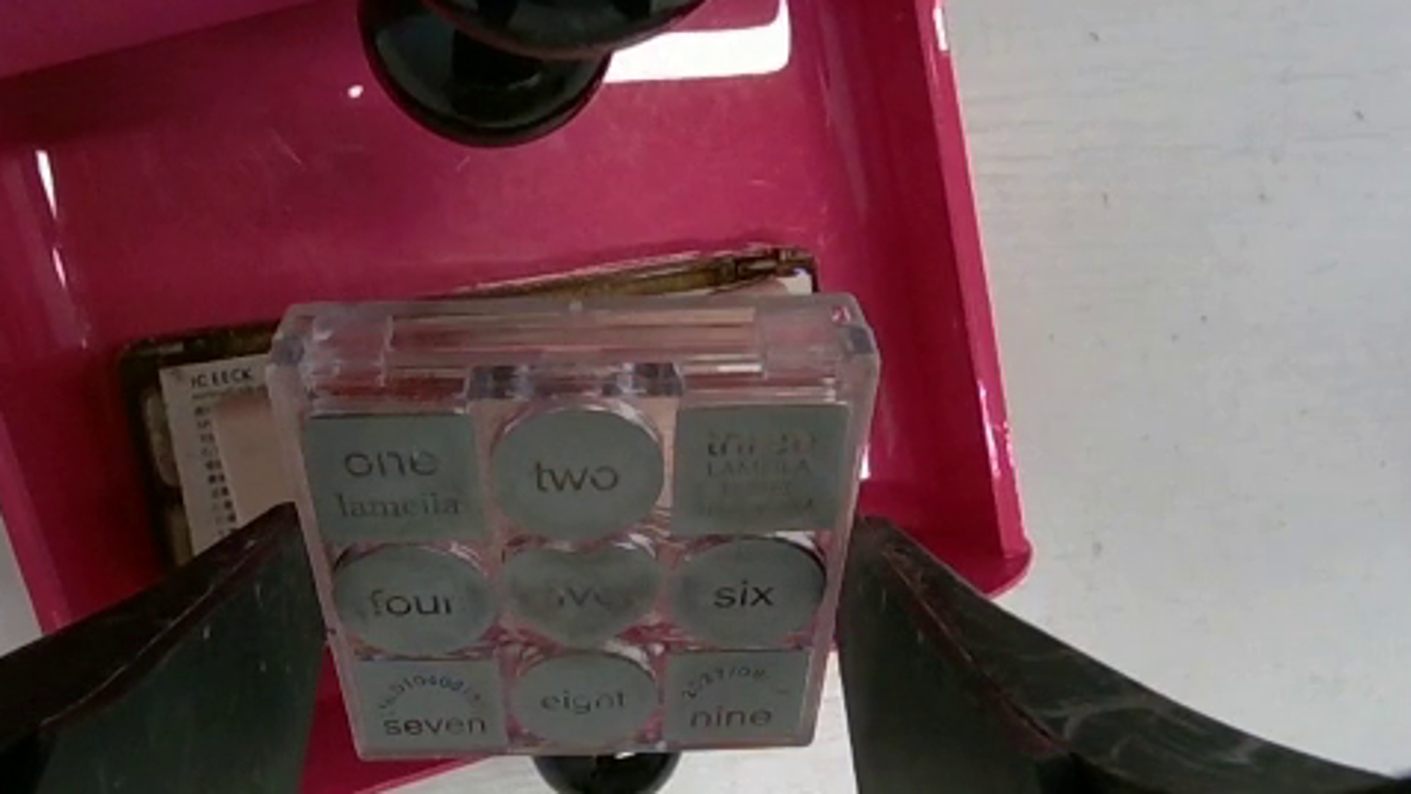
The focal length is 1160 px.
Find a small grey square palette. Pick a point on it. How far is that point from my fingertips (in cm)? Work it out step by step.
Where the fingertips would meet: at (582, 540), depth ≈ 14.9 cm
Small grey square palette: at (577, 509), depth ≈ 12.7 cm
Forward = object depth − fingertip depth = 12.7 − 14.9 = -2.2 cm
Right of the fingertips ≈ 0.0 cm
Down from the fingertips ≈ -0.6 cm
Total distance = √(forward² + right² + down²) = √((-2.2)² + 0.0² + (-0.6)²) = 2.3 cm
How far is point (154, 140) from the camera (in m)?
0.206
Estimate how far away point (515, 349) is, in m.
0.123
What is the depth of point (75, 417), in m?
0.200
